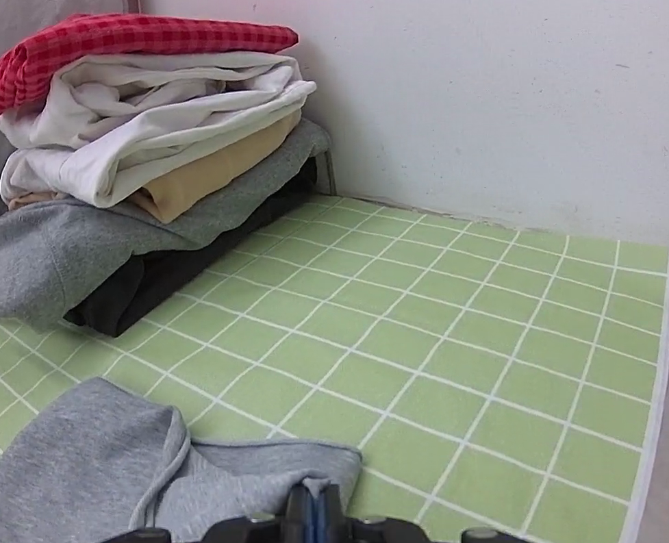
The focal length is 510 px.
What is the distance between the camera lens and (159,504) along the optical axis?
0.702ft

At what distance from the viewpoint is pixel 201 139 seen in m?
0.357

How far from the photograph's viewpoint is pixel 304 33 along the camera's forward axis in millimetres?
470

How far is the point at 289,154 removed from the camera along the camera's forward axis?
0.465 m

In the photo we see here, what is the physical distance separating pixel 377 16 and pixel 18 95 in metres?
0.302

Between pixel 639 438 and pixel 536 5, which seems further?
pixel 536 5

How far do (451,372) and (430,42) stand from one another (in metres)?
0.283

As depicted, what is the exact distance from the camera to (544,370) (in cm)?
28.1

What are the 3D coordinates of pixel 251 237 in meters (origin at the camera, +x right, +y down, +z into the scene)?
(-0.077, -0.033, 0.477)

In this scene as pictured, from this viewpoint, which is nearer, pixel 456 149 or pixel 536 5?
pixel 536 5

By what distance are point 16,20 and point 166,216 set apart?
335mm

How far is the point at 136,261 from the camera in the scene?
0.376 meters

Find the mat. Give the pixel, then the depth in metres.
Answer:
(446, 339), 0.316 metres

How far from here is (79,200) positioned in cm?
34.7

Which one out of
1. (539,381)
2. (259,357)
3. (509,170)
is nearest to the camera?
(539,381)

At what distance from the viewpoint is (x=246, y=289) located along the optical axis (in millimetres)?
394

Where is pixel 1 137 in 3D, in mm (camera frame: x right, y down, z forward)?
(-366, -170, 472)

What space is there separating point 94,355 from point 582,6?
44.5cm
